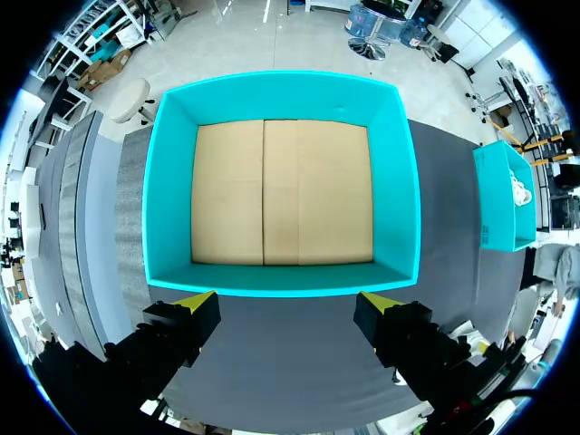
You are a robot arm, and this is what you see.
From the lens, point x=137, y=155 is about three hundred forty-six millimetres away.
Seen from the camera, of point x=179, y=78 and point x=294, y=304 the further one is point x=179, y=78.
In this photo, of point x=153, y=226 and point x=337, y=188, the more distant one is point x=337, y=188.
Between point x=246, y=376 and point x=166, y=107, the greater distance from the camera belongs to point x=246, y=376.
